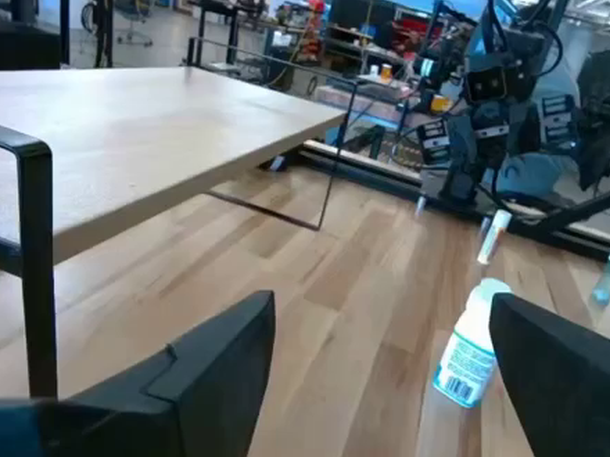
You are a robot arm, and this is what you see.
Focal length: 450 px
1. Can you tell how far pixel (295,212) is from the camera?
approx. 59.0 cm
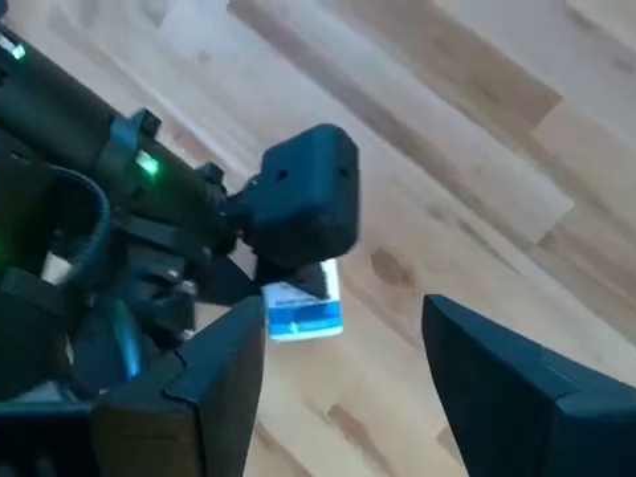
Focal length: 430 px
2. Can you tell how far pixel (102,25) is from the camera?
approx. 35.0 cm
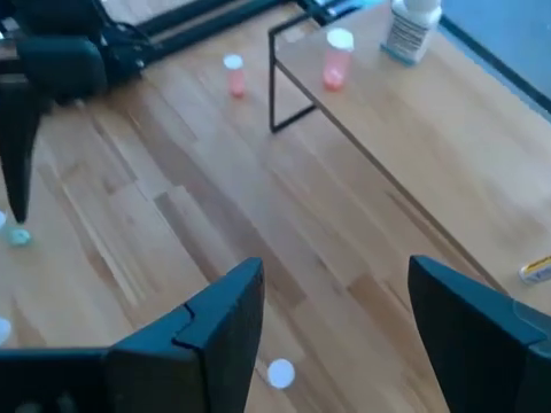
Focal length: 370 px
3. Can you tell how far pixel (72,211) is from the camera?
approx. 51.1 cm
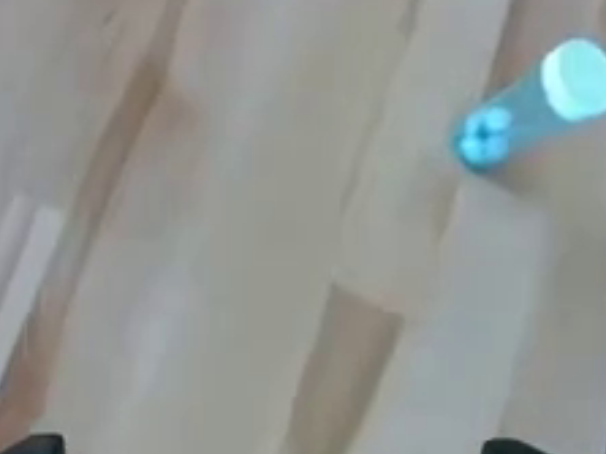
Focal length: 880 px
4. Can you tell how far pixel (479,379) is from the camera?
approx. 33.7 cm
